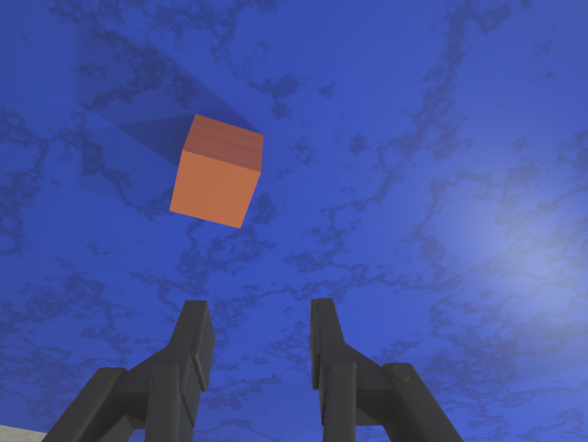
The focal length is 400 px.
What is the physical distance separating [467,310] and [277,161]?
244 millimetres

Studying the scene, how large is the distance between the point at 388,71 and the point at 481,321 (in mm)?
278

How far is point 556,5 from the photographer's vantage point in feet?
0.718

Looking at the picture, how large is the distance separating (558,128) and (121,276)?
1.148 ft

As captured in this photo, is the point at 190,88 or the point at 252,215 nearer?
the point at 190,88

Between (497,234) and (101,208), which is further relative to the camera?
(497,234)

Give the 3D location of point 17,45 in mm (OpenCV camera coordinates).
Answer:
(-156, -99, 223)

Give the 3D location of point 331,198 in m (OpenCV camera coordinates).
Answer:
(0.027, -0.017, 0.299)

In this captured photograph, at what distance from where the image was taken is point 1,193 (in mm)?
288

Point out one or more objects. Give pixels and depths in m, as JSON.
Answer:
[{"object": "block", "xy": [217, 171], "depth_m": 0.228}]

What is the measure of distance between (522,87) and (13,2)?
0.293 metres

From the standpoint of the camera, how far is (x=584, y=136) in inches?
10.68

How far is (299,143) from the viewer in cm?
26.8

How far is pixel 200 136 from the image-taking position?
0.235 metres

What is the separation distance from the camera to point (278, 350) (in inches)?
16.73

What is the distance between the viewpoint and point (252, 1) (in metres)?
0.213

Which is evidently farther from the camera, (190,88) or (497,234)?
(497,234)

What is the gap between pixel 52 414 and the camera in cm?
50.7
